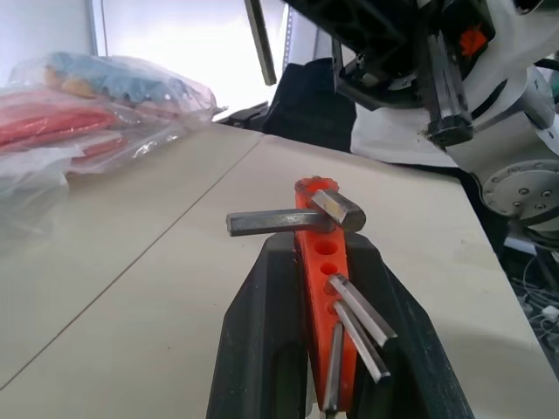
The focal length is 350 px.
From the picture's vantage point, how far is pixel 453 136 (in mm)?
98

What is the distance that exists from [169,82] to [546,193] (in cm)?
57.1

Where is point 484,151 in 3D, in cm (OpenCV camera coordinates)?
(11.9, -3.5, 19.8)

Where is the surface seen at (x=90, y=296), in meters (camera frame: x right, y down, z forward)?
(-0.155, 0.070, 0.280)

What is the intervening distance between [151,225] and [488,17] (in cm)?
34.8

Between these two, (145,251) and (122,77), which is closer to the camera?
(145,251)

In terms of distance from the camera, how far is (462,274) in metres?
0.38

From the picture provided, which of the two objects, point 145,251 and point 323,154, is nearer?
point 145,251

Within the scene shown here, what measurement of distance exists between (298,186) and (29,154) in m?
0.32

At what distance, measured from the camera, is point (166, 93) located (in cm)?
58.5

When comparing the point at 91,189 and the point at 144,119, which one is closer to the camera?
the point at 91,189

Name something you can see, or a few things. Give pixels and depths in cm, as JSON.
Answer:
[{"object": "orange-red hex key holder", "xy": [320, 270], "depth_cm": 7.0}]

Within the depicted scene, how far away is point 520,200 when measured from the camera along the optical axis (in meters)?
0.22

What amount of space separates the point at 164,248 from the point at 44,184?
0.421ft

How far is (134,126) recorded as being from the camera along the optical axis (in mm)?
487

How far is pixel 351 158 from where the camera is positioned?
68.6cm

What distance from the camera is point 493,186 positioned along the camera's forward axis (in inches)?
8.49

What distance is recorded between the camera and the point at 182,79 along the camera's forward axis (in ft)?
2.12
